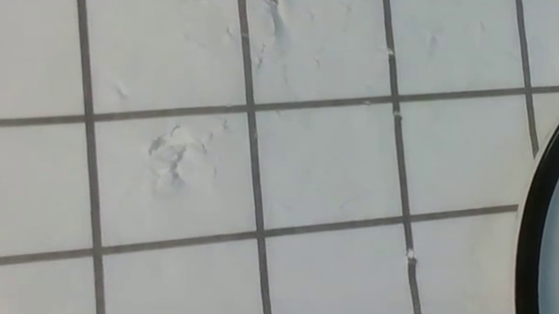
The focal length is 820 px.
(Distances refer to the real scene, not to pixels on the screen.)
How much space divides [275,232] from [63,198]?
0.06m

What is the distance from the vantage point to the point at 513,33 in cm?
27.6

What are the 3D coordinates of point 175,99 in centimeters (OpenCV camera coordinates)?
(-3.1, -1.8, 26.0)

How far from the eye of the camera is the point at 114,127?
25.8 cm

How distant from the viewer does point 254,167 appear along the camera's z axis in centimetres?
26.1

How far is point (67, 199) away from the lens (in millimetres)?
254

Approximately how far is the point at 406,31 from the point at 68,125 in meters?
0.11

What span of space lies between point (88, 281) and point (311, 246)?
66 millimetres

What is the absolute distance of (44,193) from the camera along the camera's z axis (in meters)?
0.25

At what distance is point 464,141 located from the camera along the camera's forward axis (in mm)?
270

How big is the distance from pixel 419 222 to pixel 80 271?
10.4cm

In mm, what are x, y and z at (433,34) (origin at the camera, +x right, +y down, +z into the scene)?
(51, -41, 272)

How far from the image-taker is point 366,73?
0.880 feet

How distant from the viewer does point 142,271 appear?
0.25 m

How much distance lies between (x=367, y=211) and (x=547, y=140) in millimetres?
63

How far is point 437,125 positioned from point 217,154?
2.85 inches

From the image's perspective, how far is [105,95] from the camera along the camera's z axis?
25.8 cm

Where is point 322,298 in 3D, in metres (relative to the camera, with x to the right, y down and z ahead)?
(0.014, 0.044, 0.259)
